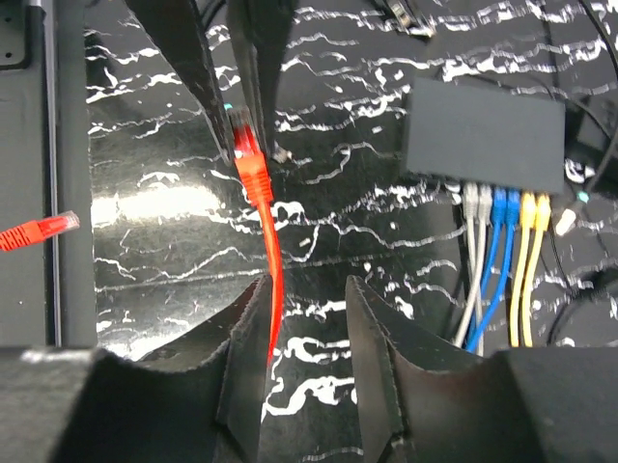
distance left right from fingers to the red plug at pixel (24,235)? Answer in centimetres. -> Best guess: 17.7 centimetres left.
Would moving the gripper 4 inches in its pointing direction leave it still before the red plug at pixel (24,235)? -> no
